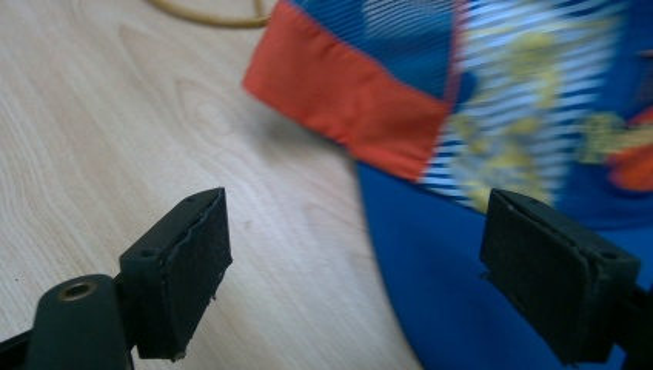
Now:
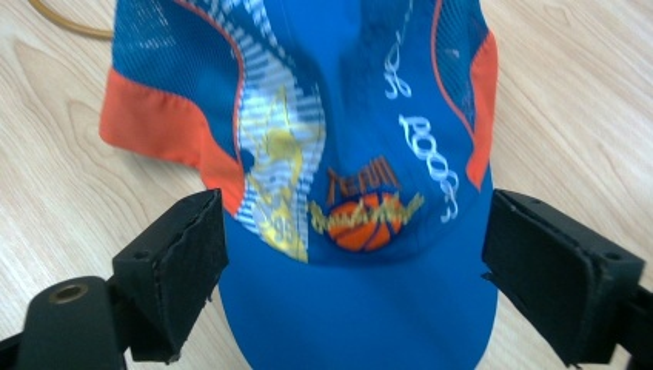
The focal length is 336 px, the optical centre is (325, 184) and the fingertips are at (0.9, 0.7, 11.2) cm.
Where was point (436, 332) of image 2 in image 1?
out of view
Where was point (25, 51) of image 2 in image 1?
[131, 35]
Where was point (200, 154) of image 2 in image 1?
[357, 117]
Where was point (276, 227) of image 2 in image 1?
[490, 182]
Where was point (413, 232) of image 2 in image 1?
out of view
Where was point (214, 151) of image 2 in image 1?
[392, 101]
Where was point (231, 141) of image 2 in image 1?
[442, 67]
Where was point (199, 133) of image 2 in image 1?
[358, 91]
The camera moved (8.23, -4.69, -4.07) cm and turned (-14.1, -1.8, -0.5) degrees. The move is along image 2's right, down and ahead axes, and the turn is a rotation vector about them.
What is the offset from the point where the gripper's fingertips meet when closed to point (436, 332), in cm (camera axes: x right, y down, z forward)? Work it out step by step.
Same point in image 1: out of view, so can't triangulate
Depth ≈ 16.3 cm
Right of the camera = (x - centre x) × depth / focal length = (436 - 325) × 16.3 / 336 = 5.4 cm
Down from the camera = (y - centre y) × depth / focal length = (332 - 184) × 16.3 / 336 = 7.2 cm
From the fingertips = (right, down, depth) - fingertips = (5.4, 7.2, 16.3) - (0.9, 0.7, 11.2) = (4.5, 6.5, 5.1) cm
Is that point where the fingertips would close? no
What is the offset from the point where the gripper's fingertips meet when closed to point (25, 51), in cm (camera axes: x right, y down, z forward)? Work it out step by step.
Same point in image 1: (131, 35)
Lens distortion: small
With the camera's turn undone = (131, 35) rotated by (14.1, 1.8, 0.5) degrees = (117, -76)
Disparity in y = -76 - 51 = -127 px
Pixels from centre = -76 - 184 = -260 px
Depth = (focal length × move down - pixels from centre × move ahead) / disparity = (336 × (-4.69) - (-260) × (-4.07)) / (-127) = (-1575.84 - 1058.2) / (-127) = -2634.04 / (-127) = 20.7 cm
Right of the camera ≈ -18.7 cm
Down from the camera ≈ -8.3 cm
From the fingertips = (right, down, depth) - fingertips = (-18.7, -8.3, 20.7) - (0.9, 0.7, 11.2) = (-19.6, -9.0, 9.5) cm
Is that point where the fingertips would close? no
